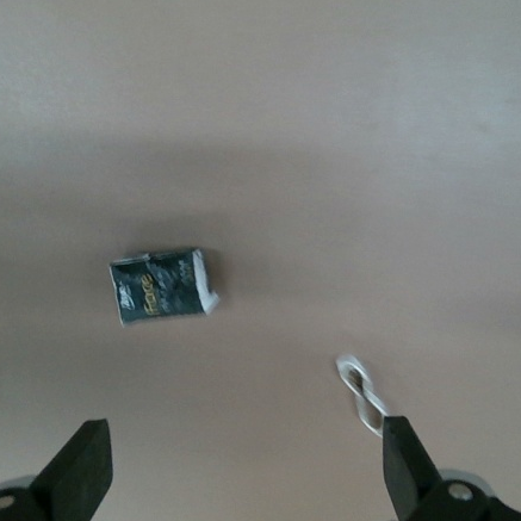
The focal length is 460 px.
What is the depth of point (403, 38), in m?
0.34
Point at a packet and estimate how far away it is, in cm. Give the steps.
Location: (162, 284)
Edge pixels: (114, 291), (208, 279)
Size in the image = sqrt((208 - 114)^2 + (291 - 279)^2) = 95 px
Physical size: about 7.7 cm
Distance from the camera = focal length * physical size / size in the image = 460 * 7.7 / 95 = 37.3 cm
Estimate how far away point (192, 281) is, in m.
0.37
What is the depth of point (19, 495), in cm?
10.6
